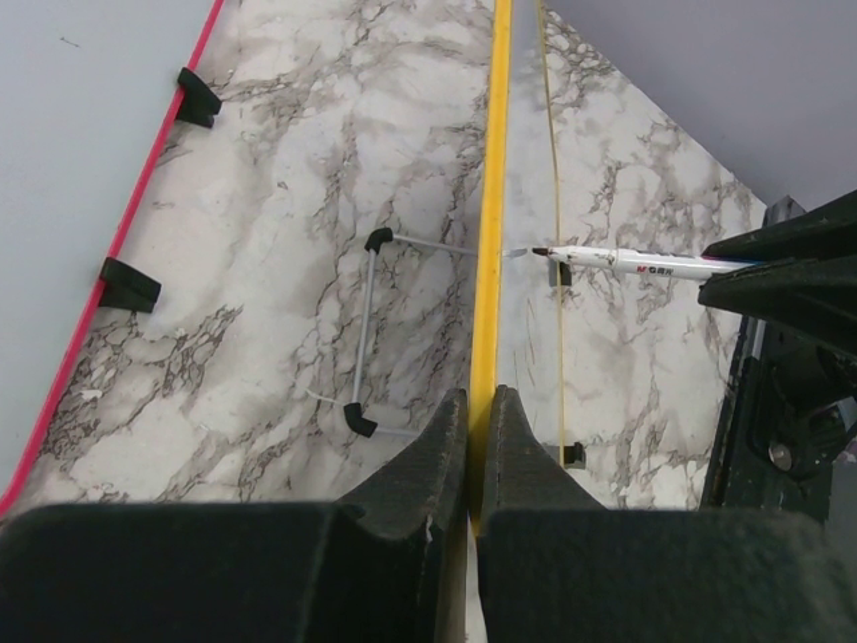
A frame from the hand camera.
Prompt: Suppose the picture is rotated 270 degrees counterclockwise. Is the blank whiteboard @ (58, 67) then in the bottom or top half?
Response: top

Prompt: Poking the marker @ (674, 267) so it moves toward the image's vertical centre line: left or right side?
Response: right

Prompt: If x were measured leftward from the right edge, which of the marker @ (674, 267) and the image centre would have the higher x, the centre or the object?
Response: the centre

